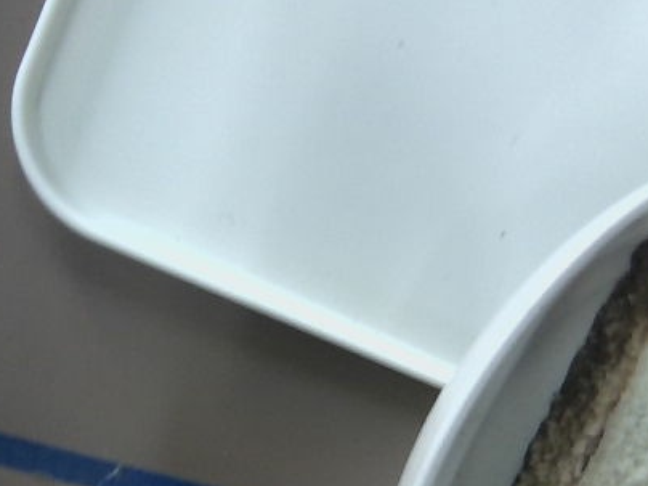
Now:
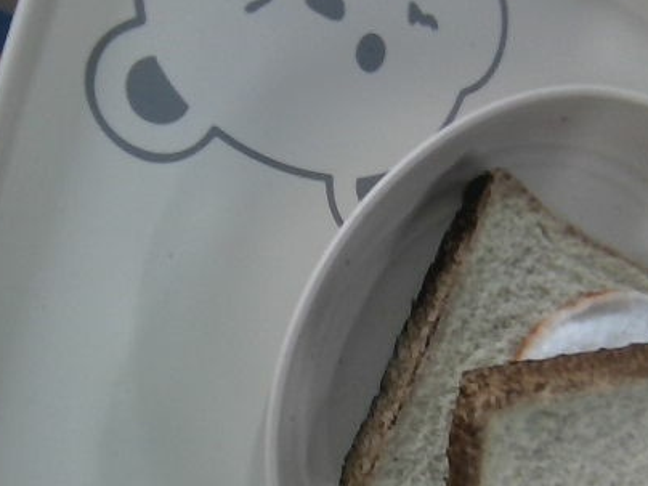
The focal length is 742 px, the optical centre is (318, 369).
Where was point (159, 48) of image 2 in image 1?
out of view
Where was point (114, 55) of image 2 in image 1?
out of view
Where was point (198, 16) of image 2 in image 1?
out of view
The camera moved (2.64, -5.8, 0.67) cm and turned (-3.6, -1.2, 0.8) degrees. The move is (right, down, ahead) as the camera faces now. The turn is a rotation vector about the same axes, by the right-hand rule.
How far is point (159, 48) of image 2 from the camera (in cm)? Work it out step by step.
Same point in image 1: out of view, so can't triangulate
Depth ≈ 20.5 cm
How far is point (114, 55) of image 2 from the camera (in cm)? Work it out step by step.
Same point in image 1: out of view, so can't triangulate
Depth ≈ 20.1 cm
